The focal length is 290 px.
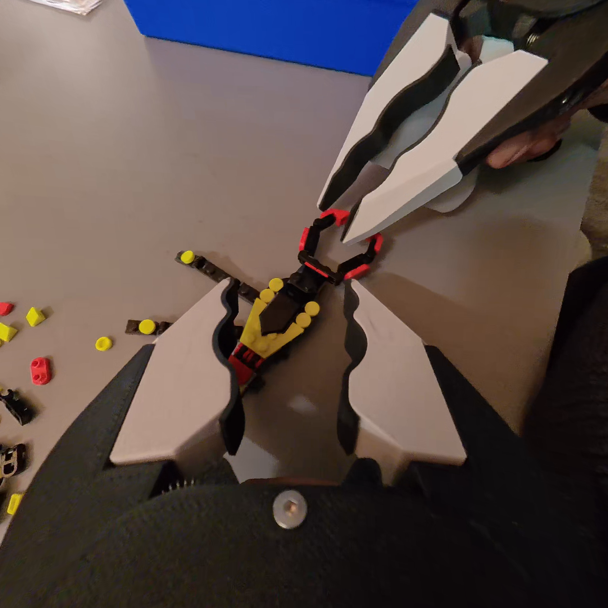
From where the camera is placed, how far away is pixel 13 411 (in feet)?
0.475

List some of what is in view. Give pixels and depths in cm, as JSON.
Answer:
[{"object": "bench", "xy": [99, 153], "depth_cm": 22.1}]

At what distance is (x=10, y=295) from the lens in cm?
17.5

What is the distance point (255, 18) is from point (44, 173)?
20.3cm

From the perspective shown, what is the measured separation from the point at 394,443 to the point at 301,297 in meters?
0.104

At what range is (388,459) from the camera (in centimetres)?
6.5

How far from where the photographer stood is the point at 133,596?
3.9cm

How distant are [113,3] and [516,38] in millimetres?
386

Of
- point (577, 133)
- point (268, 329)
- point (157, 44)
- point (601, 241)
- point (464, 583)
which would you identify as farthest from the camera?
point (601, 241)

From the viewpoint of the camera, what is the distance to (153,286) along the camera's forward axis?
17.9 centimetres

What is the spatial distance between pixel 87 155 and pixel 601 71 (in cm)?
29.4

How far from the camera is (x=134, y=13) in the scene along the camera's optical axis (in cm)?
25.9

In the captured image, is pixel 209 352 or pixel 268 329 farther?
pixel 268 329

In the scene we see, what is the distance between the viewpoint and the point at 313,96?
24.6 centimetres

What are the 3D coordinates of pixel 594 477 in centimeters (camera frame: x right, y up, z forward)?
(11.6, -7.0, 11.7)

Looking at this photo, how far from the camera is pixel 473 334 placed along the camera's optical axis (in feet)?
0.555

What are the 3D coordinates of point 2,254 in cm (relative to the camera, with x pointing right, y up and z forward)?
(-20.0, 3.2, 18.7)
